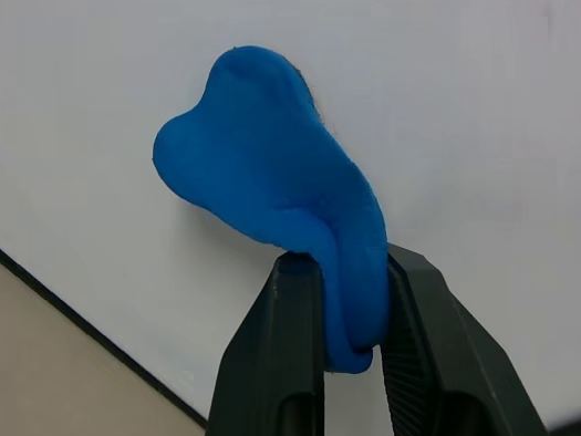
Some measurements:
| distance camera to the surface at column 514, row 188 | 10 cm |
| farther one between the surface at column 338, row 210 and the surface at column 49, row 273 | The surface at column 49, row 273 |
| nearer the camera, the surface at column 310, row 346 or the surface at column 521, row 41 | The surface at column 310, row 346 |
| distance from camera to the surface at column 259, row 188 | 10 cm |
